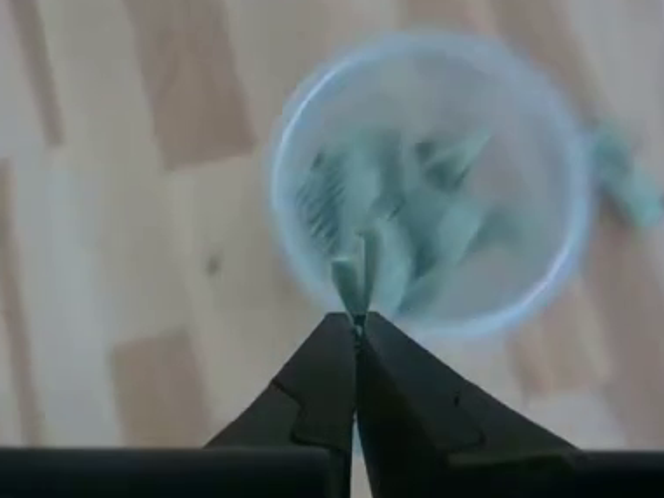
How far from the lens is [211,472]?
3.5 cm

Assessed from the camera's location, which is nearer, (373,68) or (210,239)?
(373,68)

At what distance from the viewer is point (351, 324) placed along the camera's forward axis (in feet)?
0.330

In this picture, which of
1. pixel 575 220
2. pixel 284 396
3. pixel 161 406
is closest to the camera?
pixel 284 396

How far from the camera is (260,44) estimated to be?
280 mm

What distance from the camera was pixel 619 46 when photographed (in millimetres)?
293

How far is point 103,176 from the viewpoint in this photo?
0.265 metres

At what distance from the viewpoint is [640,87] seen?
290mm

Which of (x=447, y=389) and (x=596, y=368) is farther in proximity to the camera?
(x=596, y=368)

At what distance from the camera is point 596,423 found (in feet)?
0.863

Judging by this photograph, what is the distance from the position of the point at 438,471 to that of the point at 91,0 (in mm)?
296

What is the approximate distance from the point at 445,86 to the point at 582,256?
0.119 metres

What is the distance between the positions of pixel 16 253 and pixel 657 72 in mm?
326

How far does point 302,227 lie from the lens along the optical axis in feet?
0.665

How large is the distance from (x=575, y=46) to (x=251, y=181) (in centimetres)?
17.8

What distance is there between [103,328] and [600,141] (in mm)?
247

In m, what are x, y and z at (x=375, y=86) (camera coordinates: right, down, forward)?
(0.015, -0.059, 0.206)

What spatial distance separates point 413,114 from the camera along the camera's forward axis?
0.719 feet

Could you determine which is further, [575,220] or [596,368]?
[596,368]

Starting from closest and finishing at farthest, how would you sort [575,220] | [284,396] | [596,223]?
[284,396] → [575,220] → [596,223]

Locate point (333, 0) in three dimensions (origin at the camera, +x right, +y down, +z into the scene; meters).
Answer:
(0.000, -0.127, 0.287)

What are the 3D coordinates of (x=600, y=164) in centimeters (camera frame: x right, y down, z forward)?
(12.6, -4.0, 27.3)

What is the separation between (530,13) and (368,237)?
0.173 metres
